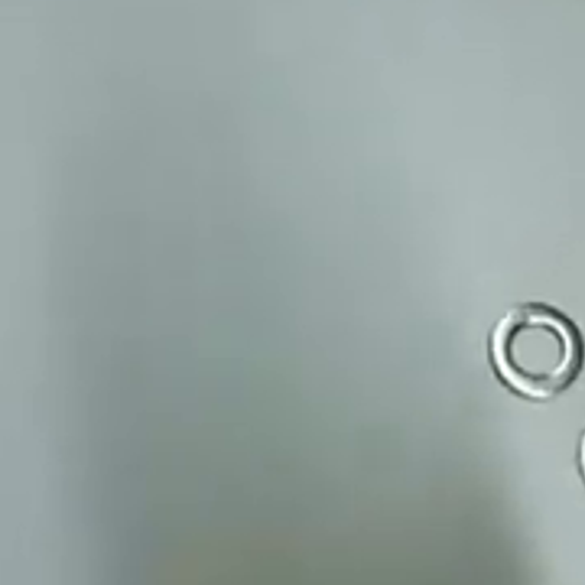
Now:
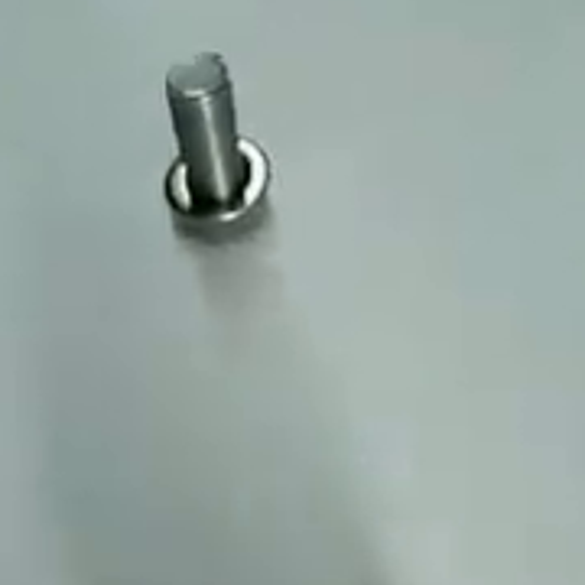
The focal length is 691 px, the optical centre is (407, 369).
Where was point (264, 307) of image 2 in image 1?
out of view
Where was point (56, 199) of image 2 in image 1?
out of view
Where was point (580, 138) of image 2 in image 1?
out of view
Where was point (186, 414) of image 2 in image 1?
[546, 82]
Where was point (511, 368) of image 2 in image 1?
out of view
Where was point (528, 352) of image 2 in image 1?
out of view
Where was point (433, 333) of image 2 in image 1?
out of view
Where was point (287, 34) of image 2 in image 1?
out of view
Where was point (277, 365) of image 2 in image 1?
out of view
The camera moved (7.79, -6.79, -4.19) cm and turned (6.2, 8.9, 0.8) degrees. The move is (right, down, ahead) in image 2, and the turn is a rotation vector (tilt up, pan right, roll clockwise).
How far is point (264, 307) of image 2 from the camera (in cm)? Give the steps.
In image 1: out of view, so can't triangulate
Depth: about 22.6 cm
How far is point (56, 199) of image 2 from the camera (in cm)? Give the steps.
In image 1: out of view, so can't triangulate
Depth: about 23.4 cm
